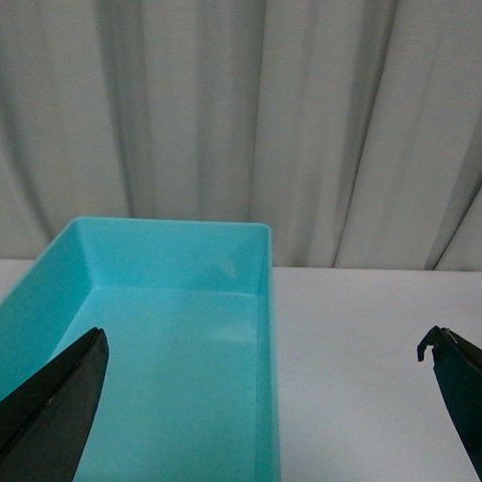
Give me the depth of the turquoise bin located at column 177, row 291. Give it in cm.
53 cm

Align with the turquoise bin: left or right?
Left

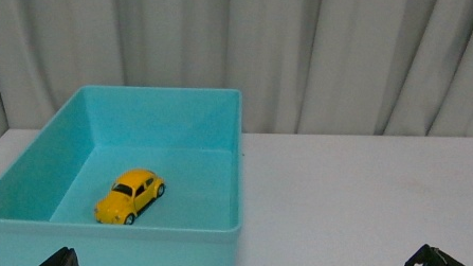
Give me the depth of the toy located at column 137, row 188. Give it in cm.
50 cm

Align with the toy located at column 137, row 188: left or right?
Left

